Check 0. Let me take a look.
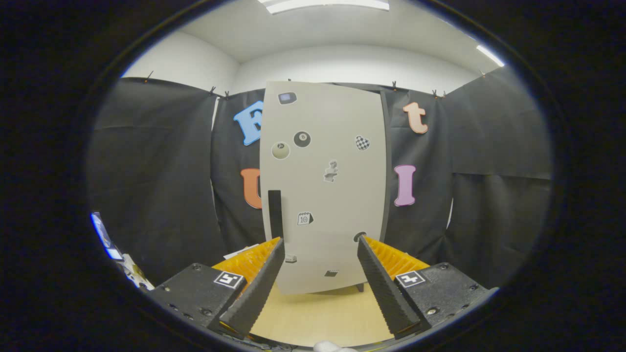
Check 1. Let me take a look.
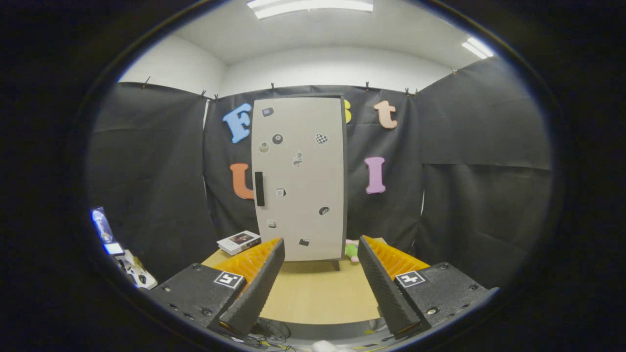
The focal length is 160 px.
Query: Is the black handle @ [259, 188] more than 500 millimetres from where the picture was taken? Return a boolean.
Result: true
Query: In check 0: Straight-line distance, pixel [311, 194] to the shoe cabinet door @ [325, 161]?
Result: 97 millimetres
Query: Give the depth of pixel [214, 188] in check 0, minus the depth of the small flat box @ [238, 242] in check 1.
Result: 220 millimetres
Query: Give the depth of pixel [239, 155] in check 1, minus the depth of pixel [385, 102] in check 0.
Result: 700 millimetres
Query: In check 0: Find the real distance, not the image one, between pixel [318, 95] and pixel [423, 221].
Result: 1168 millimetres
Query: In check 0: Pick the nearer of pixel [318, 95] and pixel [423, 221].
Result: pixel [318, 95]
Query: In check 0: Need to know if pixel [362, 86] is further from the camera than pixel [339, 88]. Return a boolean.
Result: true
